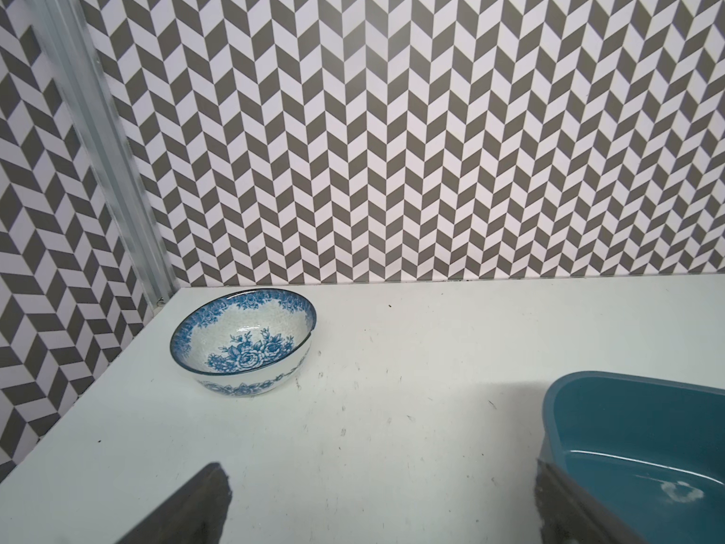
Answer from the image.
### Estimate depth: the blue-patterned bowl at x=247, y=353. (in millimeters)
The camera is 341 mm from the blue-patterned bowl at x=247, y=353.

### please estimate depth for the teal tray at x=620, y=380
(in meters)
I'd say 0.217 m.

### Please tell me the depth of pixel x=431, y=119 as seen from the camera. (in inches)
The camera is 16.7 in from pixel x=431, y=119.

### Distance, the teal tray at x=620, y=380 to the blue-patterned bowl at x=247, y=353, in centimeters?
Roughly 33.1 cm.

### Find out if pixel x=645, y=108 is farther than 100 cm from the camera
No

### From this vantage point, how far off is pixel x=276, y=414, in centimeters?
I'd say 28.4 cm.

